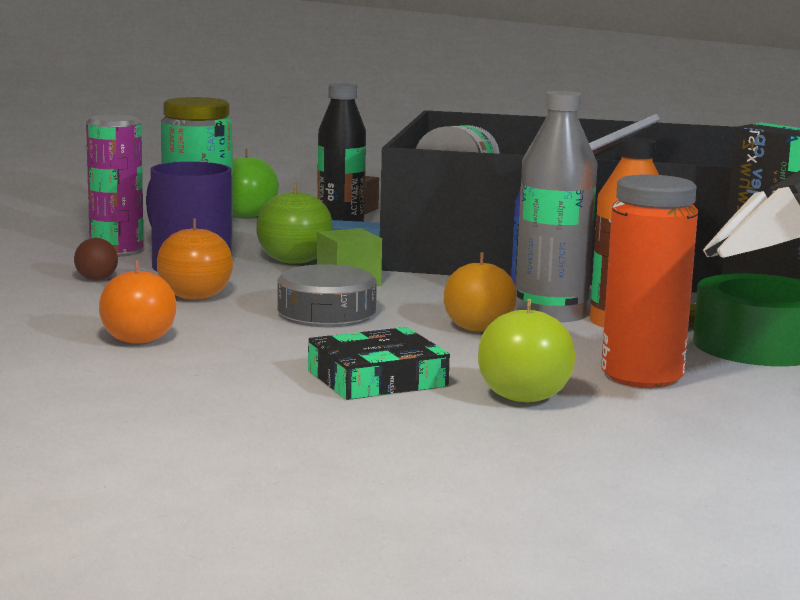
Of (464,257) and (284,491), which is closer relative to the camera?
(284,491)

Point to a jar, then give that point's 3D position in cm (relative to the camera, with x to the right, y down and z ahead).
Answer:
(649,280), at (18.3, -1.4, 108.2)

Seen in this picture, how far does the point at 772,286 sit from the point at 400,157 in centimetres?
37.0

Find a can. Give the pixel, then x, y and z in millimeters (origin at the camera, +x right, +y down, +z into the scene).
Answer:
[326,295], at (-61, -4, 1228)

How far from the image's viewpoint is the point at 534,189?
49.27 inches

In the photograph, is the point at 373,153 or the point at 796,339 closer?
the point at 796,339

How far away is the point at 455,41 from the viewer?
11.951 feet

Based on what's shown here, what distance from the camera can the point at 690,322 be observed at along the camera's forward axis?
49.41 inches

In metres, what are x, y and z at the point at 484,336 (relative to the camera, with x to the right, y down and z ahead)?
(0.061, 0.026, 1.063)

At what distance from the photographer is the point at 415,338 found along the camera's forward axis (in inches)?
44.24

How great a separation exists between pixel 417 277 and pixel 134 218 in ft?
0.94

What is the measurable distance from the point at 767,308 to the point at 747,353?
1.59 inches

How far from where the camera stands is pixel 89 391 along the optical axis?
3.502 feet

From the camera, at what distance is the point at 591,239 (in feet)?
4.18

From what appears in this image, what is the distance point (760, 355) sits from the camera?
3.836 ft

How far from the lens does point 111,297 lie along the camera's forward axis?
45.54 inches

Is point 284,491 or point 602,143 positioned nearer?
point 284,491

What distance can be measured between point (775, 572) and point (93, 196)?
84.5cm

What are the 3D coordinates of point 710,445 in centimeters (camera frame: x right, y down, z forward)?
(21.0, 9.8, 99.7)
